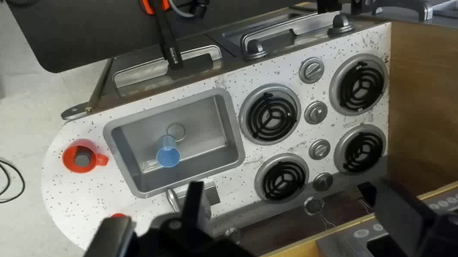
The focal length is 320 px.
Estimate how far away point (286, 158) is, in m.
0.71
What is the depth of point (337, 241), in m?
0.49
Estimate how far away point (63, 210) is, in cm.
63.8
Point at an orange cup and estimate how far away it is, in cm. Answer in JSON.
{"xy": [81, 158], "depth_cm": 53.9}
